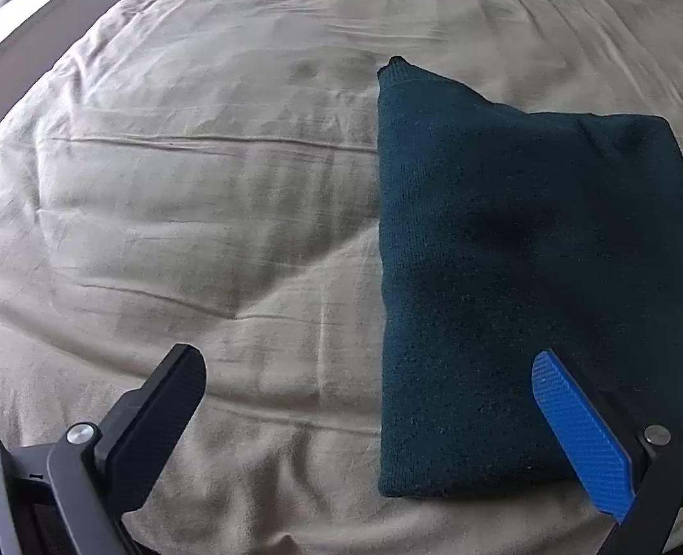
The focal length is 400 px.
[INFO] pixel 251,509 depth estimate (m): 0.18
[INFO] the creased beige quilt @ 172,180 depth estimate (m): 0.29
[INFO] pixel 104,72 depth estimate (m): 0.41
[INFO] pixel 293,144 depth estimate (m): 0.31
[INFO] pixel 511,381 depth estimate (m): 0.16
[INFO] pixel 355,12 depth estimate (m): 0.45
